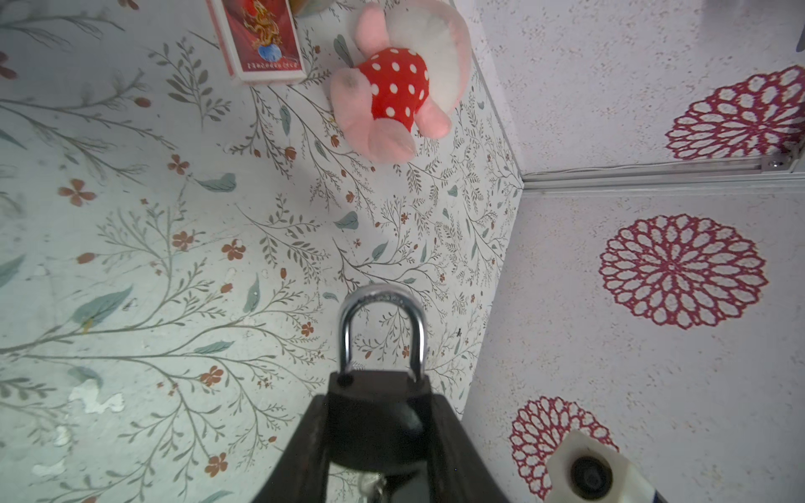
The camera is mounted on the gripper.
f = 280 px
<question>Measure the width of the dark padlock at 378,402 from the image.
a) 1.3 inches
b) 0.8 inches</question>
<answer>a</answer>
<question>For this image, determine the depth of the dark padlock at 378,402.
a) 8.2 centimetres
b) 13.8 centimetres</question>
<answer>a</answer>
